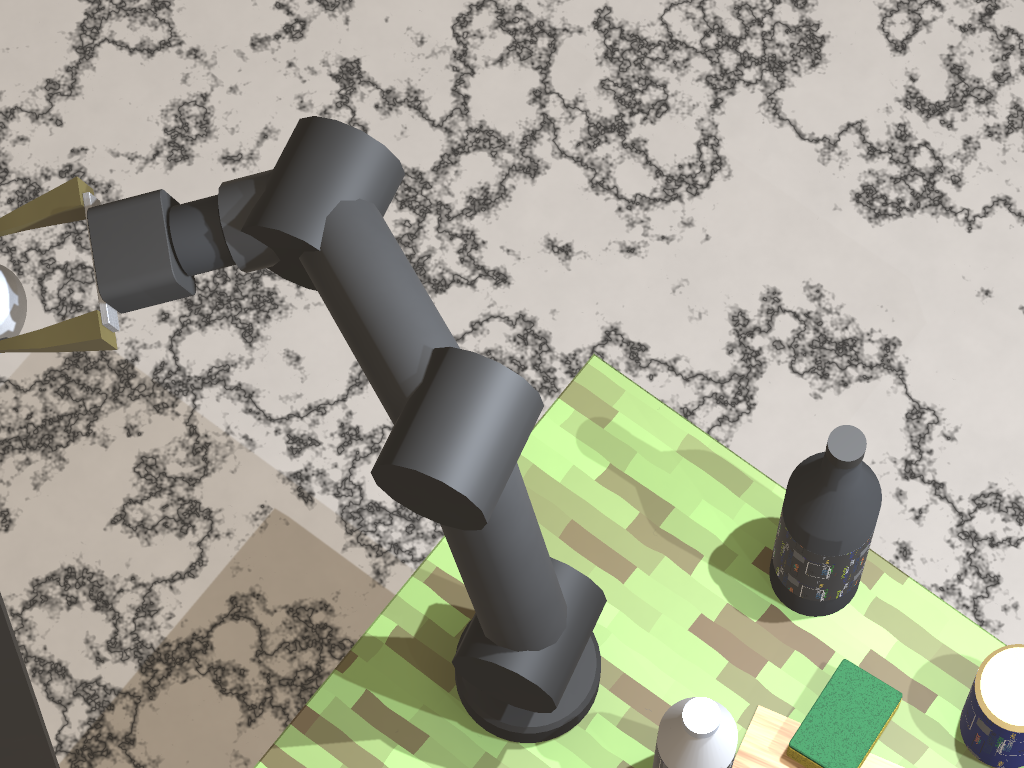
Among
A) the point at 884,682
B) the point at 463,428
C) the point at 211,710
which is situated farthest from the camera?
the point at 211,710

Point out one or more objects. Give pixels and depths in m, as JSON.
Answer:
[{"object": "bottle", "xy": [826, 527], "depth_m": 3.068}]

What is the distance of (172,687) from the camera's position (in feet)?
13.788

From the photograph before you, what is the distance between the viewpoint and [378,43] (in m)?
4.497

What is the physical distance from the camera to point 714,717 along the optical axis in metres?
3.033

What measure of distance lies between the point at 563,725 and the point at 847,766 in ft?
0.763

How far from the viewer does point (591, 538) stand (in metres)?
3.273

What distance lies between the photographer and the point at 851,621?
127.89 inches

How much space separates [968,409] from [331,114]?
0.798m

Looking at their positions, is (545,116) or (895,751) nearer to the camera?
(895,751)

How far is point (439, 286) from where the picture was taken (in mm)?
4383

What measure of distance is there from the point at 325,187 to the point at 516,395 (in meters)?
0.234

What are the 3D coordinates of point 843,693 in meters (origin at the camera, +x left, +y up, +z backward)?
(-0.271, -0.253, -3.190)

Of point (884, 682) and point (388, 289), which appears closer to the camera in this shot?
point (388, 289)

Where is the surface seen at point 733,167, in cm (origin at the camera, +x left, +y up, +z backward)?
(-25.2, 24.6, -444.2)

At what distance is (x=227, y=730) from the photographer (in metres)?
4.185

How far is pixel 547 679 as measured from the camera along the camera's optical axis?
10.091 ft

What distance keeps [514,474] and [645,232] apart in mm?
1597
